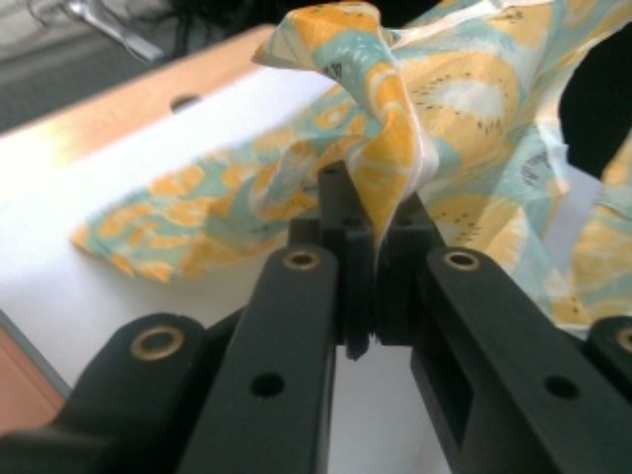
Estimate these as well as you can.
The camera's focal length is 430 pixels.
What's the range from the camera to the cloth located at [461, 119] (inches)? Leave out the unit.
4.9
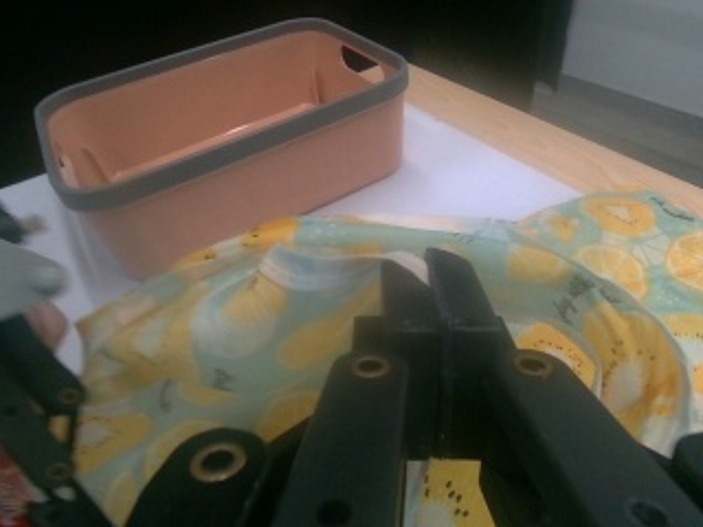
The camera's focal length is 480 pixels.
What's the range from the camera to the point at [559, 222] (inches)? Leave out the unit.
12.4
